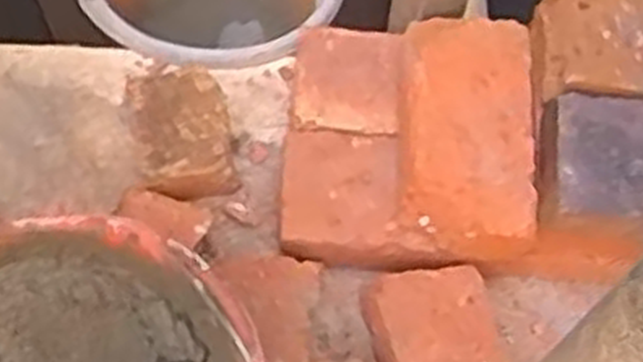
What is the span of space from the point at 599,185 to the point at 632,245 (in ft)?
0.22

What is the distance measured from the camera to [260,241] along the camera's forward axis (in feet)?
2.67

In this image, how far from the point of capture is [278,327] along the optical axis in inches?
28.80

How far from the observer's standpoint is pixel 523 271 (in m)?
0.82

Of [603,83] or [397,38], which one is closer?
[603,83]

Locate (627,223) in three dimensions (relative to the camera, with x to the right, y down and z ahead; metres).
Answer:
(0.225, 0.031, 0.709)

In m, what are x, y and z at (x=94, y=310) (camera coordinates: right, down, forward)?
(-0.156, 0.089, 0.657)

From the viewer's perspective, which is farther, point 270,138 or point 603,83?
point 270,138

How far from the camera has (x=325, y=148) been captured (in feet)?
2.62

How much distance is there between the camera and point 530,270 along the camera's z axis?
2.666 ft

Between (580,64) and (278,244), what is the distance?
0.28 metres

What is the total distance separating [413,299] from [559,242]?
124 millimetres

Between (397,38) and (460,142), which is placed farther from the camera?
(397,38)

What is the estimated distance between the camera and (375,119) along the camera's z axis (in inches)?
32.05

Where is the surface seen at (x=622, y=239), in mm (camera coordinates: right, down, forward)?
(229, 45, 735)

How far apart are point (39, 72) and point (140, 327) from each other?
0.30 meters

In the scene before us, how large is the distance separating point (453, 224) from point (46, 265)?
304 mm

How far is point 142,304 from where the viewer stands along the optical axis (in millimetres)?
666

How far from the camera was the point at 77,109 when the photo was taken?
0.85 m

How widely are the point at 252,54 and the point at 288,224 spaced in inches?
7.54

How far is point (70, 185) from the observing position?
32.05 inches
